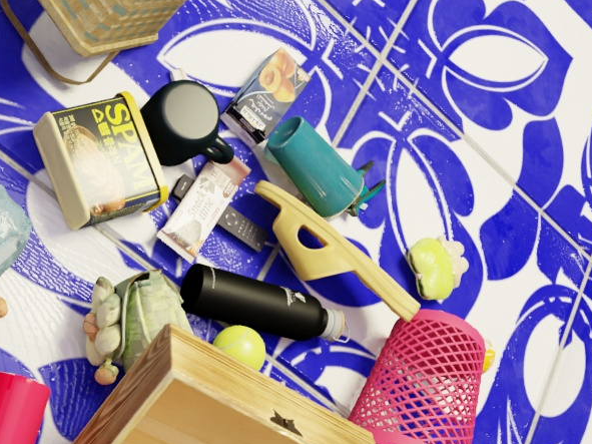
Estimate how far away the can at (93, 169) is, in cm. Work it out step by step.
Edge pixels: (78, 105), (117, 217)
Actual size across the line of sight: about 13.6 cm
Apparent size = sqrt((117 - 78)^2 + (217 - 105)^2) = 119 px
Focal length: about 920 px
Distance from the camera = focal length * actual size / apparent size = 920 * 13.6 / 119 = 105.1 cm
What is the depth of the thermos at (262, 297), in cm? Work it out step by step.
Edge pixels: (181, 285), (343, 329)
Actual size across the line of sight: about 20.9 cm
Apparent size = sqrt((343 - 181)^2 + (329 - 285)^2) = 168 px
Distance from the camera = focal length * actual size / apparent size = 920 * 20.9 / 168 = 114.5 cm
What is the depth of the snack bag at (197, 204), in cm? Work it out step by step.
Edge pixels: (237, 158), (174, 250)
Actual size across the line of sight: about 13.6 cm
Apparent size = sqrt((237 - 174)^2 + (250 - 158)^2) = 112 px
Distance from the camera = focal length * actual size / apparent size = 920 * 13.6 / 112 = 111.7 cm
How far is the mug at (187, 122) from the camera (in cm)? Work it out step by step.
Edge pixels: (187, 79), (214, 162)
Actual size across the line of sight: about 10.4 cm
Apparent size = sqrt((214 - 187)^2 + (162 - 79)^2) = 87 px
Distance from the camera = focal length * actual size / apparent size = 920 * 10.4 / 87 = 110.0 cm
